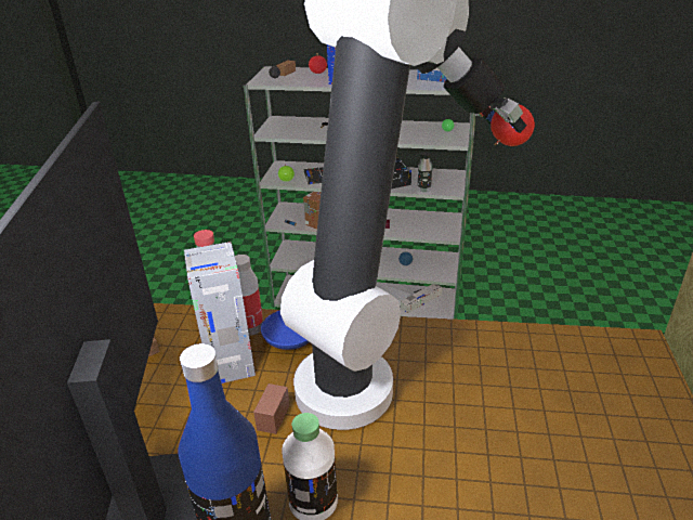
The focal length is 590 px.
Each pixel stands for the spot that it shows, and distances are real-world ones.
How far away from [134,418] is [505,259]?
7.689ft

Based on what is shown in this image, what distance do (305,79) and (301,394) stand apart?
1439 millimetres

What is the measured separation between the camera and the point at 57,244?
532mm

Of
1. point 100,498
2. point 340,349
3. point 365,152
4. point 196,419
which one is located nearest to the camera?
point 196,419

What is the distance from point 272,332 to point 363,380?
0.226 m

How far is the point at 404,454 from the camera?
0.787m

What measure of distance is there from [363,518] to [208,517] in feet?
0.679

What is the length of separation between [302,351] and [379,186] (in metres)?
0.375

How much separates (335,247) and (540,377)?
15.91 inches

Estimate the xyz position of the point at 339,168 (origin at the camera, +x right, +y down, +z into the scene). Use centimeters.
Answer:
(-0.8, -10.4, 67.7)

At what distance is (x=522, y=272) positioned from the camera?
2.667 metres

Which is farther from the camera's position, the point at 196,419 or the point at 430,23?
the point at 430,23

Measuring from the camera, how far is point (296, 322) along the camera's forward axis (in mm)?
783

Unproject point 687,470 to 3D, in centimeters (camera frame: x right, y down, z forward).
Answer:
(43.2, 26.7, 75.3)

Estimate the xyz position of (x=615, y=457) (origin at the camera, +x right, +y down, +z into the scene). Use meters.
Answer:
(0.350, 0.257, 0.773)

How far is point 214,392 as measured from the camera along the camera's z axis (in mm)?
529

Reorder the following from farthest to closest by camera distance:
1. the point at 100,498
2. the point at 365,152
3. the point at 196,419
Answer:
the point at 365,152, the point at 100,498, the point at 196,419

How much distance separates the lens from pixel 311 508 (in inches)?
27.33

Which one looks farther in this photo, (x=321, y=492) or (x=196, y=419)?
(x=321, y=492)

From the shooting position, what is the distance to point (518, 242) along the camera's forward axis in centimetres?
287.9

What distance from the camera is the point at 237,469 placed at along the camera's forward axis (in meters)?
0.557

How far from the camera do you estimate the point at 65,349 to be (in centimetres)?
53.0

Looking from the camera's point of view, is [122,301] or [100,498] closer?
[100,498]
